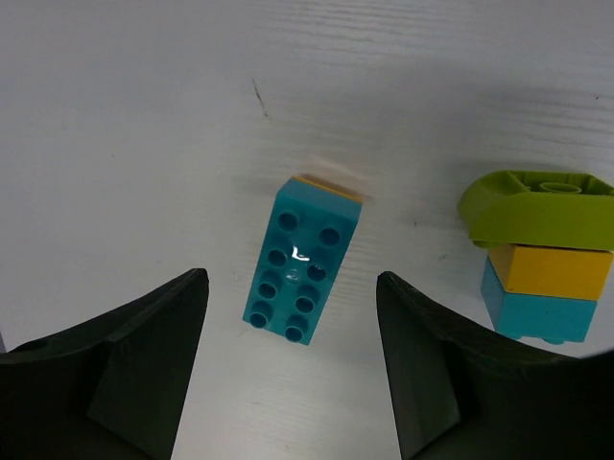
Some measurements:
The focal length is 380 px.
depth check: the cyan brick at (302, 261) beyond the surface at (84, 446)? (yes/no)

yes

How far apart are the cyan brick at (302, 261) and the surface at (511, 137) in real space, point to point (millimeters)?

95mm

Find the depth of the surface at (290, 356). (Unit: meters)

0.215m

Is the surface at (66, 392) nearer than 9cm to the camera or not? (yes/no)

yes

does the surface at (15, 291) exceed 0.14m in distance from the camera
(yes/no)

yes

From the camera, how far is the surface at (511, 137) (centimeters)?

14.6cm

